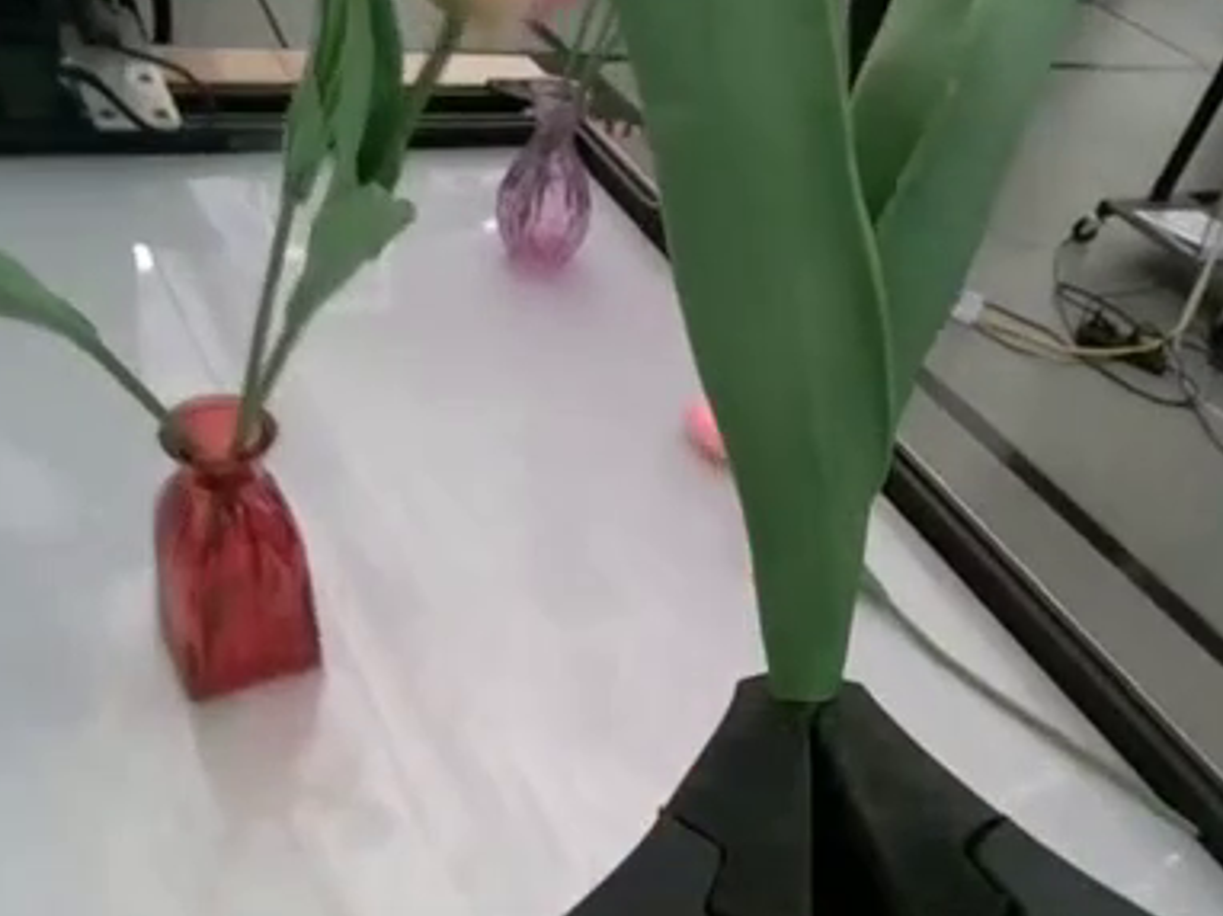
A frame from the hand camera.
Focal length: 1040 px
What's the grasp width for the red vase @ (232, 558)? 49 millimeters
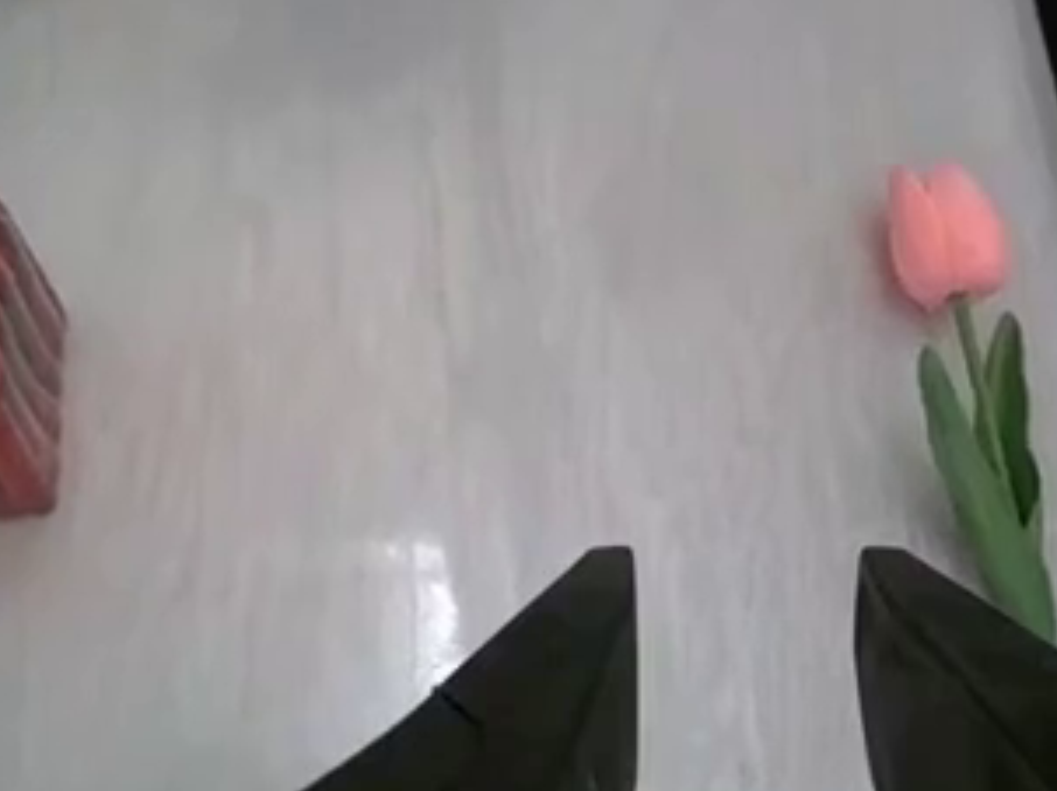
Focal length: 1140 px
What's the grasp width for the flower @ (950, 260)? 36 millimeters
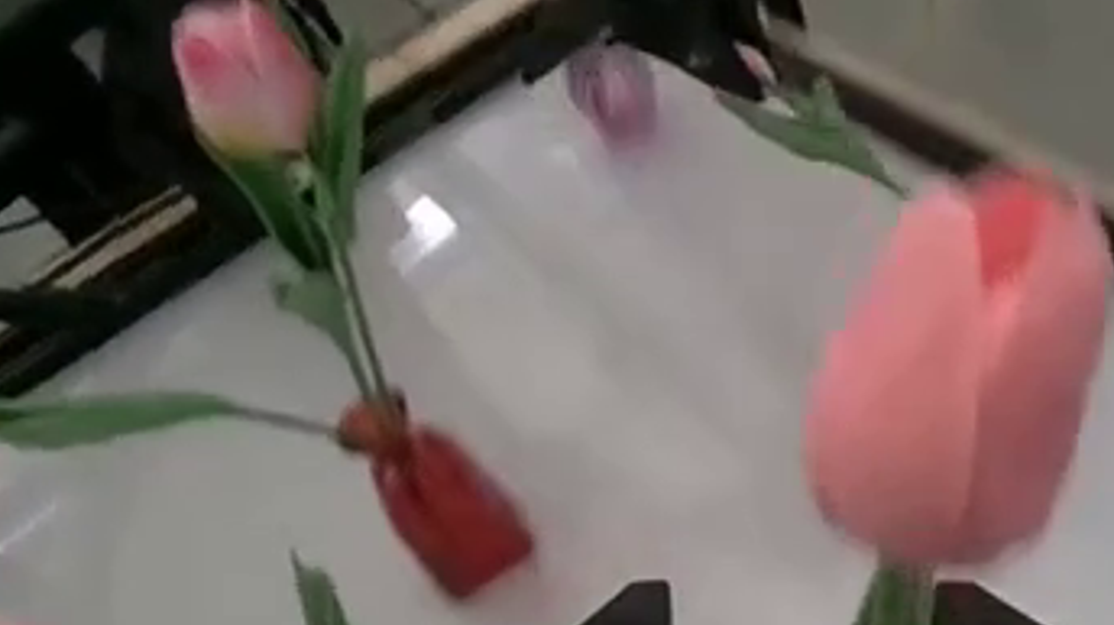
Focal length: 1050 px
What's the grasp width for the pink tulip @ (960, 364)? 27 millimeters
